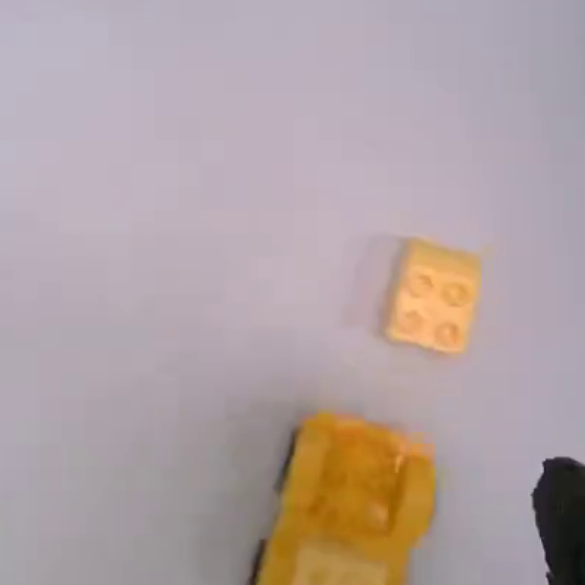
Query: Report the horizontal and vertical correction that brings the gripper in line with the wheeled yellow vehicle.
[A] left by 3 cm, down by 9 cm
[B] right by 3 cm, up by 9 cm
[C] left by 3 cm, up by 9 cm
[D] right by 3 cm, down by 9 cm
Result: D
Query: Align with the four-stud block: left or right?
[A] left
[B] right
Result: B
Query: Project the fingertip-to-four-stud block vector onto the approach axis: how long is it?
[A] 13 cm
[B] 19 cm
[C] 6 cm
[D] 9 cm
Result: A
